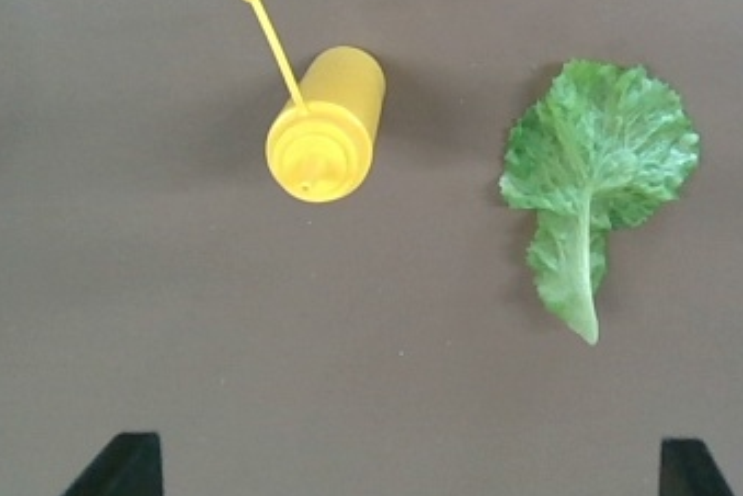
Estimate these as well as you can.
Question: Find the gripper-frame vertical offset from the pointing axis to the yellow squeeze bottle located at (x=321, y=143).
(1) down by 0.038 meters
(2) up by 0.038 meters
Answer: 2

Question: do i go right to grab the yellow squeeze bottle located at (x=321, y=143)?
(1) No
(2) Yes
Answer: 1

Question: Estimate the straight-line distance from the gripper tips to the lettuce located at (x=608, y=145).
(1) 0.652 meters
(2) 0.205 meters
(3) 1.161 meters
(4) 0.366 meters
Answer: 4

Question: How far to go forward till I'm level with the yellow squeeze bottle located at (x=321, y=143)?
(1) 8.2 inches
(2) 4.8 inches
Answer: 1

